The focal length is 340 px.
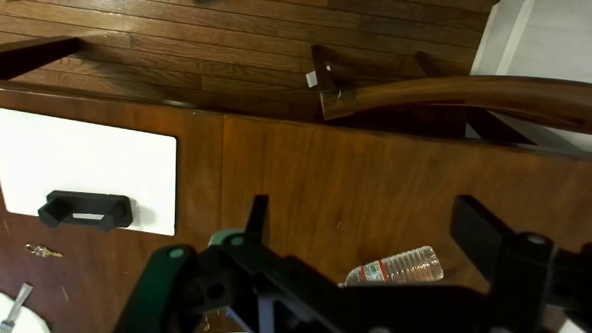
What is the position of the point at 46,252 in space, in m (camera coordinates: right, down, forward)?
(-0.496, 0.164, 0.668)

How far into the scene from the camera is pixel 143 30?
1218mm

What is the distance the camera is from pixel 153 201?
1.995 feet

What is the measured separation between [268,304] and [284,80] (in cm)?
126.1

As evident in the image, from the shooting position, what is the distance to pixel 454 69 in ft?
4.225

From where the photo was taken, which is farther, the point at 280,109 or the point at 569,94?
the point at 280,109

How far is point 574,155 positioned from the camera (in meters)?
0.591

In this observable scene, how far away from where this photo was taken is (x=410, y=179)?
23.62 inches

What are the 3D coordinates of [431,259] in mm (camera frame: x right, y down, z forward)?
(246, 167, 629)

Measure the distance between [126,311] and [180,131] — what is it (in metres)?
0.503

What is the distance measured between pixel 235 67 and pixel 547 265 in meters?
1.286

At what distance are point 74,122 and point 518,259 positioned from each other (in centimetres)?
62.4

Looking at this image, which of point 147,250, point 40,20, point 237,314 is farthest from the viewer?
point 40,20

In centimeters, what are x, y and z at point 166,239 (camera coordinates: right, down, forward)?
(-25.3, 13.6, 65.1)

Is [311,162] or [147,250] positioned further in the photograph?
[147,250]

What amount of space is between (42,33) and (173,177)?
42.34 inches

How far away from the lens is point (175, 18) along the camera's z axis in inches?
47.19

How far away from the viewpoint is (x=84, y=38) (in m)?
1.230

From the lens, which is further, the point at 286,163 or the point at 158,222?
the point at 158,222

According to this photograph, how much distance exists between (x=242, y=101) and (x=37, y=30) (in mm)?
761

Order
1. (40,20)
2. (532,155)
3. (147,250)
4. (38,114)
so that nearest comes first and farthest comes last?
(38,114) < (532,155) < (147,250) < (40,20)

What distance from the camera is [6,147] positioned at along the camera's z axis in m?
0.563

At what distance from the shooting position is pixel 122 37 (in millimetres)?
1230
